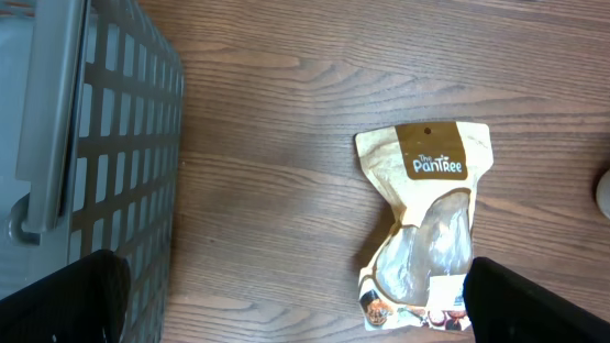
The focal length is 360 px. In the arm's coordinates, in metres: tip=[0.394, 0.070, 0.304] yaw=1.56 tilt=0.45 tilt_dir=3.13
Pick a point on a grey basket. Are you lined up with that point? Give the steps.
Grey basket: at (62, 75)
Going straight down, the gripper lands at: (292, 173)
Gap right in the picture ≈ -0.094 m
Gap up in the picture ≈ 0.062 m
Picture right, in the arm's axes = (cos(yaw), sin(yaw)) = (cos(1.56), sin(1.56)) = (0.011, 1.000)
Picture up, in the arm's axes = (-sin(yaw), cos(yaw)) = (-1.000, 0.011)
Move = gap right * picture right + gap up * picture up = -0.094 * (0.011, 1.000) + 0.062 * (-1.000, 0.011) = (-0.063, -0.093) m
Goal = tip + move = (0.394, 0.070) + (-0.063, -0.093) = (0.331, -0.023) m
Length of the move = sqrt((-0.063)^2 + (-0.093)^2) = 0.112 m
Lined up (within 0.02 m)? 0.112 >= 0.02, so no
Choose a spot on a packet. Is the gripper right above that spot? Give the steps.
Packet: at (425, 159)
Going straight down, the gripper lands at: (292, 173)
Gap right in the picture ≈ 0.140 m
Gap up in the picture ≈ 0.020 m
Picture right, in the arm's axes = (cos(yaw), sin(yaw)) = (cos(1.56), sin(1.56)) = (0.011, 1.000)
Picture up, in the arm's axes = (-sin(yaw), cos(yaw)) = (-1.000, 0.011)
Move = gap right * picture right + gap up * picture up = 0.140 * (0.011, 1.000) + 0.020 * (-1.000, 0.011) = (-0.018, 0.140) m
Goal = tip + move = (0.394, 0.070) + (-0.018, 0.140) = (0.376, 0.210) m
Length of the move = sqrt((-0.018)^2 + 0.140^2) = 0.141 m
Lined up (within 0.02 m)? 0.141 >= 0.02, so no
